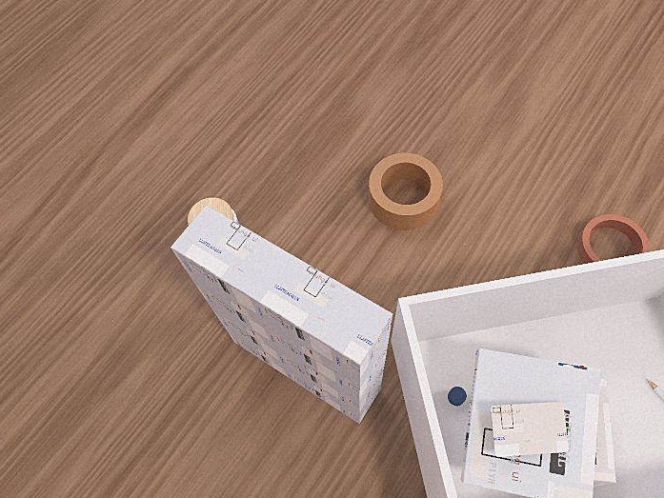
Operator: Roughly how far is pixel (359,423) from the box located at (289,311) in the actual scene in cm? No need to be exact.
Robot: Best guess: 32 cm.
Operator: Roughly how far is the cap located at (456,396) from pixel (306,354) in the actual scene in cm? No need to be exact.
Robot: Best guess: 28 cm.
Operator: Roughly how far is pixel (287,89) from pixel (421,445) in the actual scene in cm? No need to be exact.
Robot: Best guess: 65 cm.
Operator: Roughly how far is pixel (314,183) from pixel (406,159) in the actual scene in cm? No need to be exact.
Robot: Best guess: 15 cm.
